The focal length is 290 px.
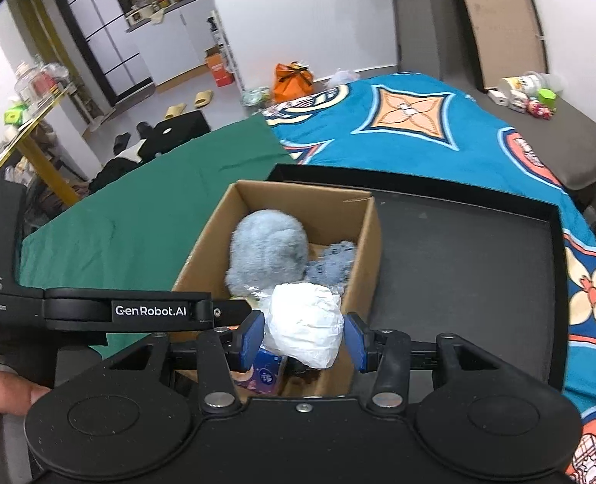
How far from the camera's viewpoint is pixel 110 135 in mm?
2010

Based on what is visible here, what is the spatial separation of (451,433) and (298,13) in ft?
5.207

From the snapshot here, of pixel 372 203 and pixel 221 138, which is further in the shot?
pixel 221 138

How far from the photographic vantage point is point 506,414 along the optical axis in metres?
0.041

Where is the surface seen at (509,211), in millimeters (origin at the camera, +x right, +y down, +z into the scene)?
(281, -43, 304)

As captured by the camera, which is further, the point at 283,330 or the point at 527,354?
the point at 527,354

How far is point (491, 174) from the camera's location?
35.4 centimetres

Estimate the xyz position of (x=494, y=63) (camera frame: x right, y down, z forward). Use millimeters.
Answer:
(502, -467, 498)

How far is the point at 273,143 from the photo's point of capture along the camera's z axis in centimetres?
51.2

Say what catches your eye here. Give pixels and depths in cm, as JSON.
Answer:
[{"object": "cardboard box", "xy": [367, 241], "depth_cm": 23.4}]

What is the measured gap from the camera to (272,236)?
26.9cm

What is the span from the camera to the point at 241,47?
1.193 m

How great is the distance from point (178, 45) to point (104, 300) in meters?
2.735

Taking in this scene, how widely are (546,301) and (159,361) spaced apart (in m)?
0.369

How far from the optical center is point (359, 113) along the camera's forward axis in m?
0.507

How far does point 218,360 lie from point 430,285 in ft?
0.899

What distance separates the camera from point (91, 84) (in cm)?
217.1

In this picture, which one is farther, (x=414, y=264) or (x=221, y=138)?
(x=221, y=138)
